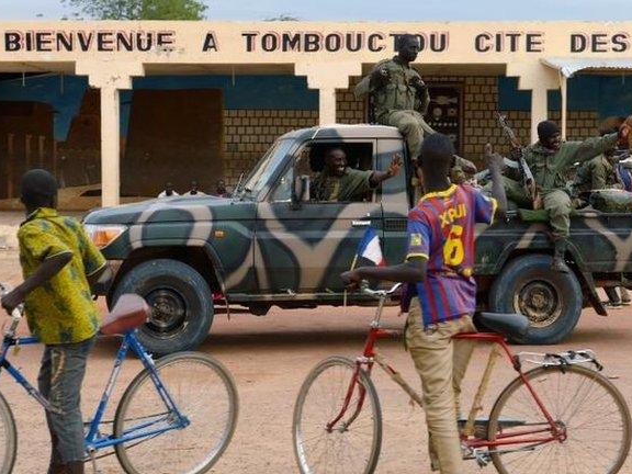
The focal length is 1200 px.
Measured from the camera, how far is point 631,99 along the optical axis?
85.0 feet

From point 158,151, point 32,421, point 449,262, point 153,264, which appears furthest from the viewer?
point 158,151

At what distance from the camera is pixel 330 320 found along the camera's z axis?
12873 mm

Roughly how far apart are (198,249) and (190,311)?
552mm

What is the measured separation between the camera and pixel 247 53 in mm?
21932

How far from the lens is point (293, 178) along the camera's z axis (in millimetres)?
10295

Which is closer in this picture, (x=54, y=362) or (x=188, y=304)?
(x=54, y=362)

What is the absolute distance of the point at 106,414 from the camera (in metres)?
6.43

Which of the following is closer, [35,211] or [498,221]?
[35,211]

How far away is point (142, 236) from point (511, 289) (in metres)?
3.31

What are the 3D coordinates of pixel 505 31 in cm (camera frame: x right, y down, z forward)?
(346, -377, 2204)

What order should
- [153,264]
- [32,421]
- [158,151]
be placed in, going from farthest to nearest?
[158,151] → [153,264] → [32,421]

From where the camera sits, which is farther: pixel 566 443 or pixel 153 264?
pixel 153 264

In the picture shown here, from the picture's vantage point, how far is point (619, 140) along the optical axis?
32.3 ft

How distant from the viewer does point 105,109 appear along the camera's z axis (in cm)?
2190

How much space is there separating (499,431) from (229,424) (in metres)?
1.44

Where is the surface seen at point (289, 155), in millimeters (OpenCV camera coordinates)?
(-230, -701, 10287)

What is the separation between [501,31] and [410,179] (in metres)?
12.3

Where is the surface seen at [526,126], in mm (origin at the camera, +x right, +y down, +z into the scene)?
(4517, -2371, 25909)

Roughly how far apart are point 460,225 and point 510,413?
95cm

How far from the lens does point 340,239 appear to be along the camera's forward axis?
10288 mm

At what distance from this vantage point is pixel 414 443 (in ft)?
23.7

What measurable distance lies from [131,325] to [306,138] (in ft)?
15.4
